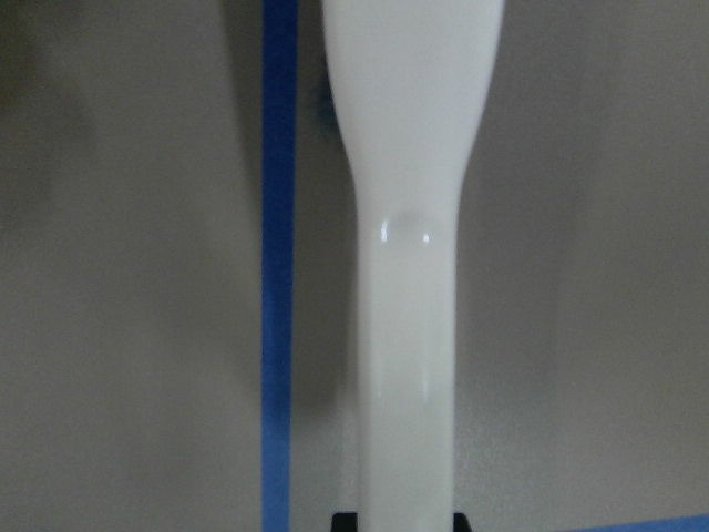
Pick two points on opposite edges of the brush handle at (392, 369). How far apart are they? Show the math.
Physical size ≈ 2.0 cm
Edge pixels: (359, 369), (453, 370)
Size in pixels = √((453 − 359)² + (370 − 369)²) = 94 px
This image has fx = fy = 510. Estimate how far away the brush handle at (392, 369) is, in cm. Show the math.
Distance = focal length × physical size ÷ size in pixels = 510 × 2.0 ÷ 94 = 10.9 cm
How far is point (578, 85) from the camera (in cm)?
16.9
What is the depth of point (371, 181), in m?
0.103
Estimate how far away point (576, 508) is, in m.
0.210
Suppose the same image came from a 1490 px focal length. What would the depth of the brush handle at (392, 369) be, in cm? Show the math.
Distance = focal length × physical size ÷ size in pixels = 1490 × 2.0 ÷ 94 = 31.7 cm
